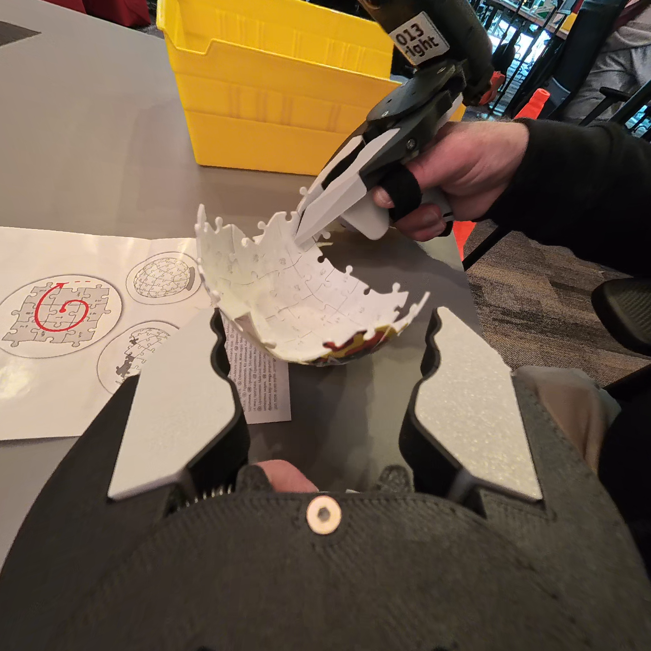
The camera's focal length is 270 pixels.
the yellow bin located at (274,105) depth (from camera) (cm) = 24.7
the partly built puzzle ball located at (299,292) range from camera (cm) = 19.6
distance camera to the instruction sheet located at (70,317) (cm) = 17.2
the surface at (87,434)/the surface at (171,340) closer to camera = surface at (87,434)
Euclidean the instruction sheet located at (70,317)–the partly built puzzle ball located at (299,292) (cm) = 14.5
